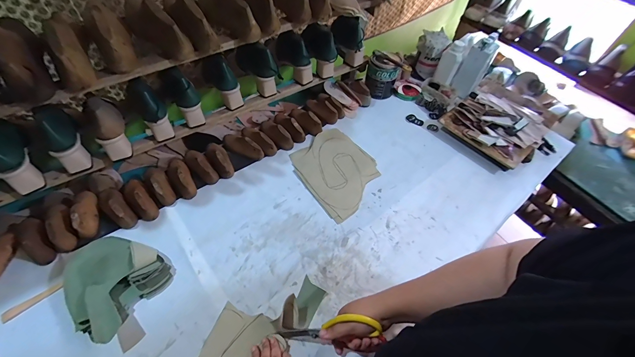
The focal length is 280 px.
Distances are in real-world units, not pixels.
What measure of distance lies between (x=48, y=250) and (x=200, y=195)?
12.93 inches

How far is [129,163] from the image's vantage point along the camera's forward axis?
954 millimetres

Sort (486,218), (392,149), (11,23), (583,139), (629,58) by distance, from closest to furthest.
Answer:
(11,23) → (486,218) → (392,149) → (583,139) → (629,58)

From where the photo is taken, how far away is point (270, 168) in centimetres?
81.7

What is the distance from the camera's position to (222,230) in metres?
0.69

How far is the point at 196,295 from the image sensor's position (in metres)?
0.60

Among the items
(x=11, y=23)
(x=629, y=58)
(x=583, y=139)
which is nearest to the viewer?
(x=11, y=23)

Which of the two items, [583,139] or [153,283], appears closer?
[153,283]

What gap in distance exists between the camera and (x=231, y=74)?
2.412 feet

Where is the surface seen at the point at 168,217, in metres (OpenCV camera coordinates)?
(-0.377, 0.099, 0.706)

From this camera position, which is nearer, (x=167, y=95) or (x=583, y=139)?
(x=167, y=95)

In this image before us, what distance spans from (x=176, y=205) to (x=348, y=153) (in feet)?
1.64

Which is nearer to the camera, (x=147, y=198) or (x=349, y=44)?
(x=147, y=198)

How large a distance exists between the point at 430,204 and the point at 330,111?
0.42 meters

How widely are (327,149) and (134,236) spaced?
0.55 meters

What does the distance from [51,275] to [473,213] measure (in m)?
1.01

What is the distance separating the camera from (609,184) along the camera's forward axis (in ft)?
3.28

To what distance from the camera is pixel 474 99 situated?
0.94 metres

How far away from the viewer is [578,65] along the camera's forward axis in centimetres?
101.1

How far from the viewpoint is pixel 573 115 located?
1131 mm

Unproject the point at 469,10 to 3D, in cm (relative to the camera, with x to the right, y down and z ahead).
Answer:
(64.6, -71.2, 118.8)

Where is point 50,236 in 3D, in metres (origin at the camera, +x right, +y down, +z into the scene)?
(-0.586, 0.126, 0.613)

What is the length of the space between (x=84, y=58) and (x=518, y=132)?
3.629ft
